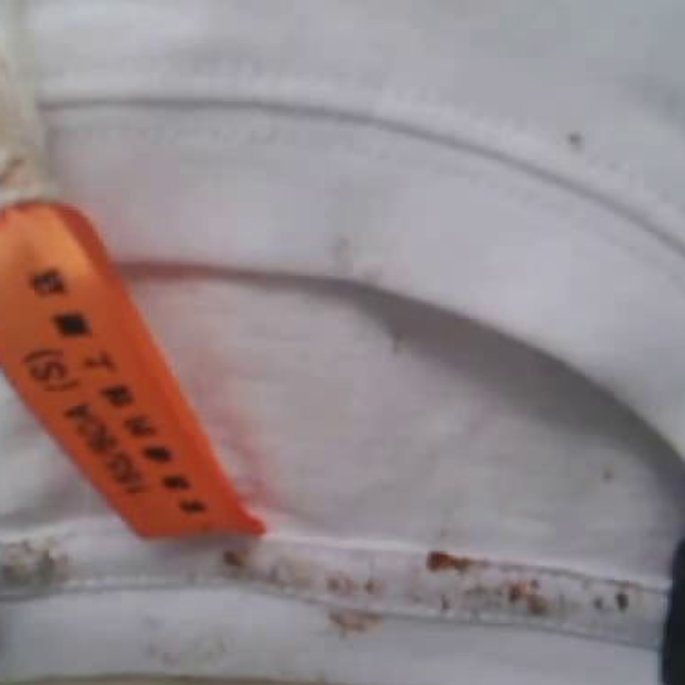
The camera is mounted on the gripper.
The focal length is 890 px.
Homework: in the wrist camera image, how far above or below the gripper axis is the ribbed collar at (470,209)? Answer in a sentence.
Measured in the wrist cam image, the ribbed collar at (470,209)'s vertical distance from the end effector's aim line is 5.6 cm up.
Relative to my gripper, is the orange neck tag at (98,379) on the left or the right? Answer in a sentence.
The orange neck tag at (98,379) lies to the gripper's left.
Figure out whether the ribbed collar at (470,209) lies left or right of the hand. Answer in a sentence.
Aligning the TCP with the ribbed collar at (470,209) requires a shift to the right.
